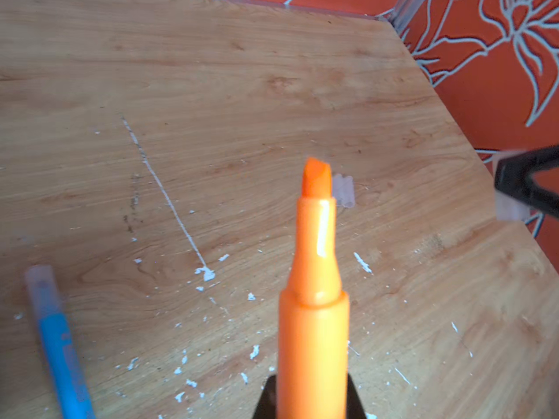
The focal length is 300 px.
- the orange pen at (313, 324) range from camera: 57 millimetres
- the point at (326, 228) vs the point at (198, 125) nearer camera: The point at (326, 228)
- the point at (496, 133) to the orange pen at (313, 324) dist: 704 millimetres
- depth reading for the point at (390, 311): 323 millimetres
- the point at (142, 367) vs the point at (270, 405) closest: The point at (270, 405)
